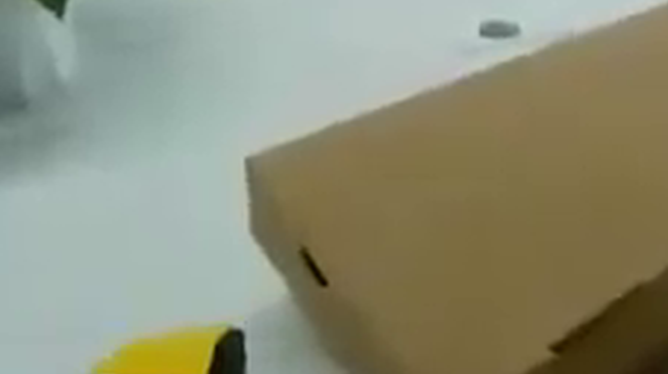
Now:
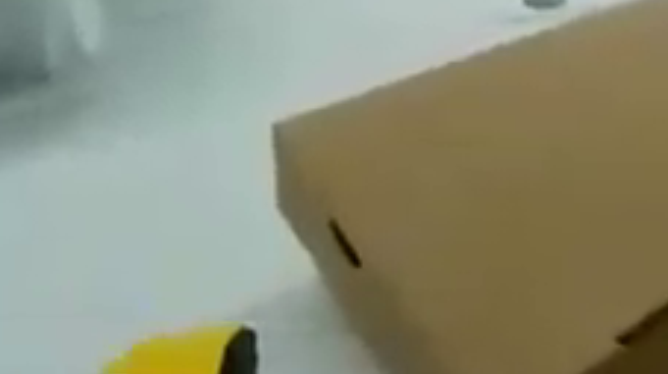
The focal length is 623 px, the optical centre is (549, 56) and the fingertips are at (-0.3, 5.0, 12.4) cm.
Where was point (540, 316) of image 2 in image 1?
[493, 329]
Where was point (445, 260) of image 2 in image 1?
[404, 281]
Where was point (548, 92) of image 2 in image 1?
[500, 125]
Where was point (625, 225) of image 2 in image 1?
[563, 247]
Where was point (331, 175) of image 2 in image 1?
[302, 206]
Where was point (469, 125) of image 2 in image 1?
[426, 157]
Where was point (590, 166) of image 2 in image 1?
[535, 193]
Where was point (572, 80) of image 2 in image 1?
[526, 112]
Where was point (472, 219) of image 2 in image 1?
[428, 244]
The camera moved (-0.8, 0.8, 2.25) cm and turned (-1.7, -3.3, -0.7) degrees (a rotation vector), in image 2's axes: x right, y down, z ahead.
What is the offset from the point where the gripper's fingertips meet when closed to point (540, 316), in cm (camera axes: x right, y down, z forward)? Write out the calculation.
In image 1: (493, 329)
Lens distortion: too large to triangulate
Depth ≈ 15.5 cm
Right of the camera ≈ -0.2 cm
Down from the camera ≈ 6.9 cm
From the fingertips = (right, down, depth) - fingertips = (-0.2, 6.9, 15.5) - (-0.3, 5.0, 12.4) = (0.1, 1.9, 3.1) cm
Between the fingers? no
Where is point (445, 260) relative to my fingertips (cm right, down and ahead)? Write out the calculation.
In image 1: (404, 281)
Lens distortion: too large to triangulate
Depth ≈ 17.2 cm
Right of the camera ≈ -3.0 cm
Down from the camera ≈ 5.9 cm
From the fingertips = (right, down, depth) - fingertips = (-3.0, 5.9, 17.2) - (-0.3, 5.0, 12.4) = (-2.7, 0.9, 4.8) cm
Between the fingers? no
